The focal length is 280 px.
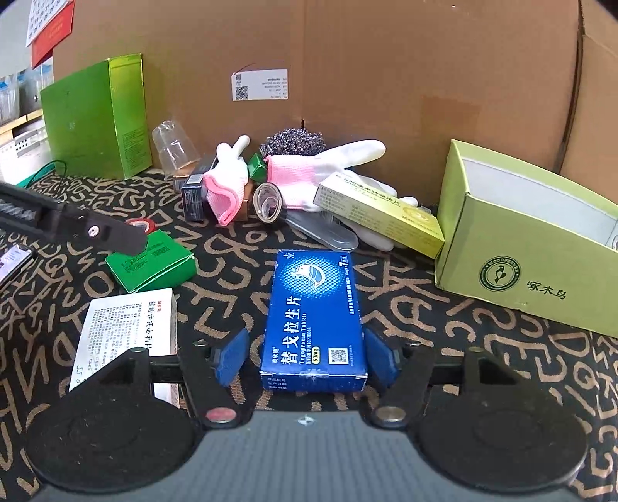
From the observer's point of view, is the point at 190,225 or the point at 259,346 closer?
the point at 259,346

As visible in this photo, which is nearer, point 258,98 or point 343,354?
point 343,354

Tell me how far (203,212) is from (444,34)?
332mm

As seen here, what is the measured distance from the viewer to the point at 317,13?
0.781ft

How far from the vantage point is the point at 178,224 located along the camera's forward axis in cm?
28.6

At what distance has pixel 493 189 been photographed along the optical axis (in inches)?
10.95

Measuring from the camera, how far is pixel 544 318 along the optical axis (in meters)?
0.188

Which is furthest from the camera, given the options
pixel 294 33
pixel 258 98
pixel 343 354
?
pixel 258 98

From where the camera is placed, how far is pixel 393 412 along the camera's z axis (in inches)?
2.21

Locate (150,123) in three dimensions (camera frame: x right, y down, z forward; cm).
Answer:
(-25.8, -23.1, 39.4)

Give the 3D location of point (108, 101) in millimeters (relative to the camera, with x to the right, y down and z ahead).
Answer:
(-295, -242, 310)

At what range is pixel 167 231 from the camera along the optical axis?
274 millimetres

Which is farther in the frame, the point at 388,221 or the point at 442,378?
the point at 388,221

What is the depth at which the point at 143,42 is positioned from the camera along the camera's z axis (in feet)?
1.004

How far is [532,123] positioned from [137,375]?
1.340ft

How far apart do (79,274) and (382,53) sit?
388 mm

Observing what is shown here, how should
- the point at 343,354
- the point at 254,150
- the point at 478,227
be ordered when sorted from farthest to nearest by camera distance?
the point at 254,150 > the point at 478,227 > the point at 343,354

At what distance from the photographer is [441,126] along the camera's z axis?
0.279m

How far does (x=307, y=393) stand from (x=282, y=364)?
25mm

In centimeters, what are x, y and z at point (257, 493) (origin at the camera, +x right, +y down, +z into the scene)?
(-0.8, 3.8, 3.5)

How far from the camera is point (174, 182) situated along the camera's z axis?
33.6 centimetres

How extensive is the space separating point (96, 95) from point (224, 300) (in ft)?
1.330

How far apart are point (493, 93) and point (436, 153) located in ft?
0.356
